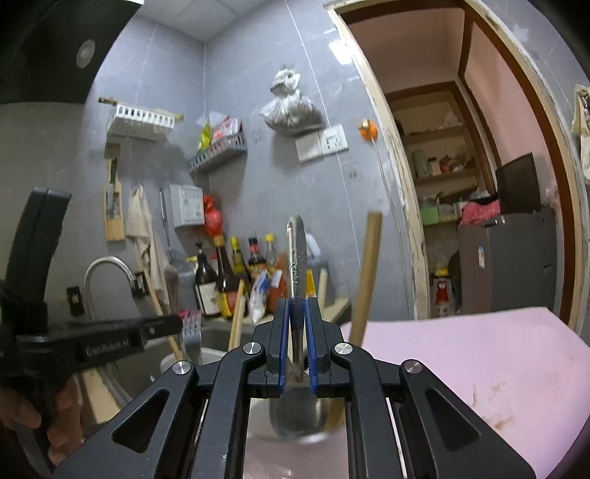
The depth of the thick wooden stick located at x=364, y=276 is 10.8 cm.
The metal spoon located at x=296, y=258 is at a depth of 12.0 cm.
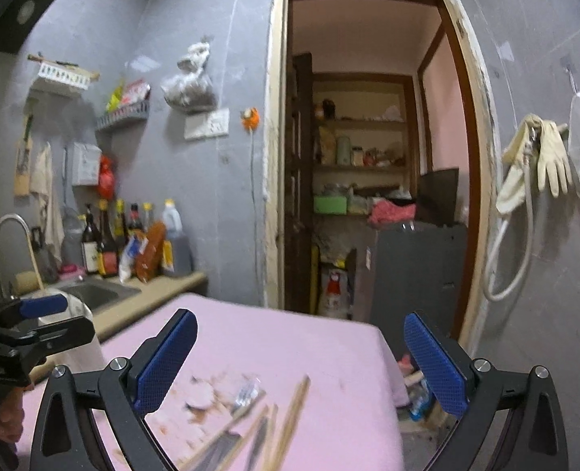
The depth of the loose utensils located at x=260, y=423 is 23.0 cm.
The point at x=165, y=252 is at a depth of 73.5 cm.
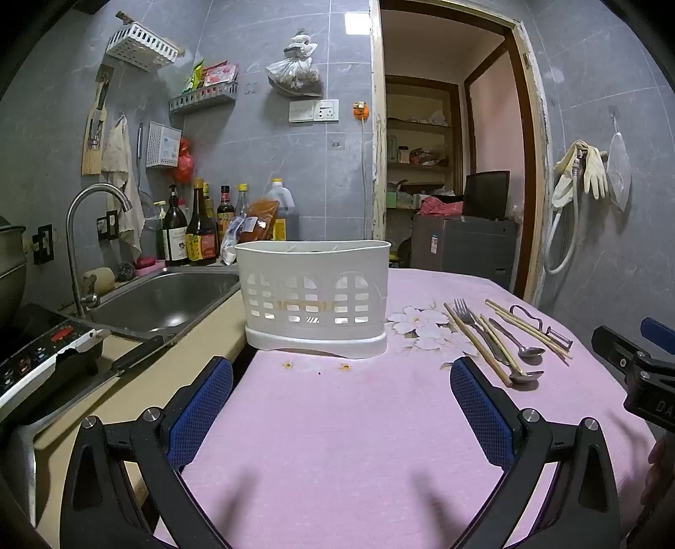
The depth of the point at x=446, y=184 is 198.9 cm.
The white slotted utensil holder located at x=314, y=296 is at a depth of 28.1 cm.
